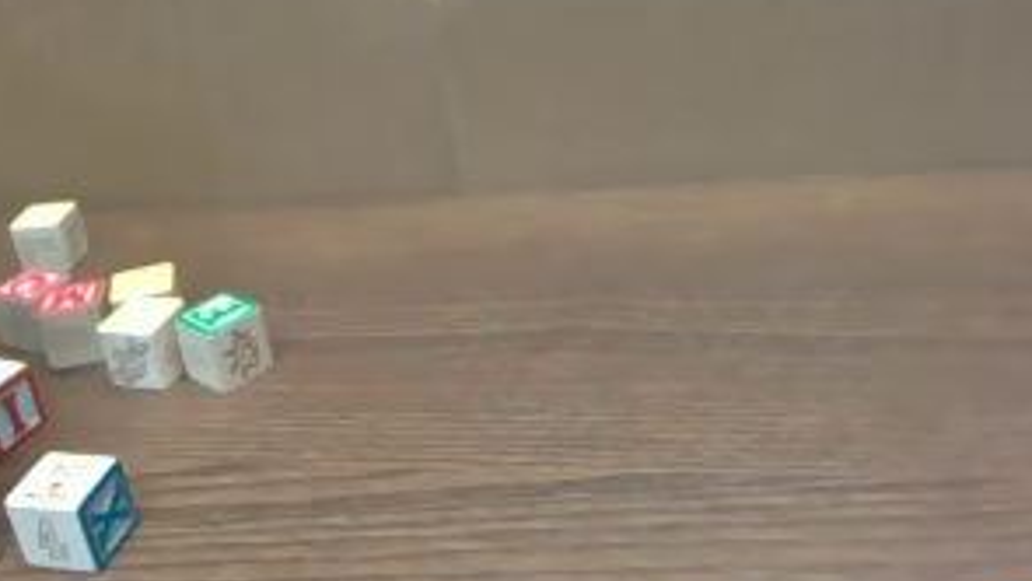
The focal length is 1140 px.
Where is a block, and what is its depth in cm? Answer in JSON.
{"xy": [68, 505], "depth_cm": 39.0}
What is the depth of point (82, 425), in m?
0.49
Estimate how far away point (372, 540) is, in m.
0.39
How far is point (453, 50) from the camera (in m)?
0.62
